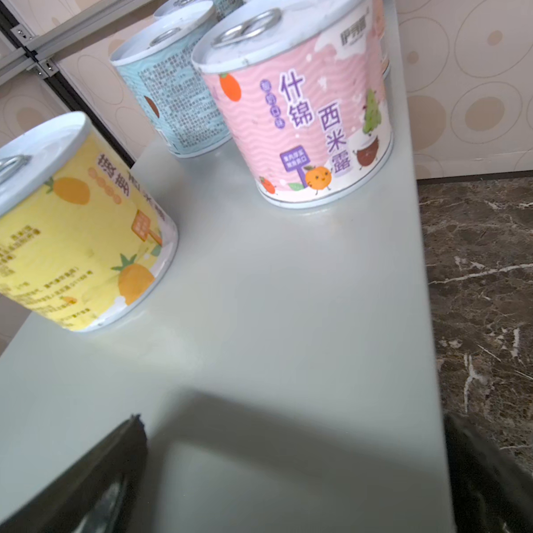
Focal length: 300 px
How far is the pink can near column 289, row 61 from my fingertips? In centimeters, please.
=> 11.5
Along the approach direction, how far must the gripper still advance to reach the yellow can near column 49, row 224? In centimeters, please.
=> 4.2
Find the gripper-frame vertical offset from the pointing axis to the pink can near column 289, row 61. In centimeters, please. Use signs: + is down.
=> -10.0
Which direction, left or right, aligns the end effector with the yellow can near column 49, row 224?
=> left
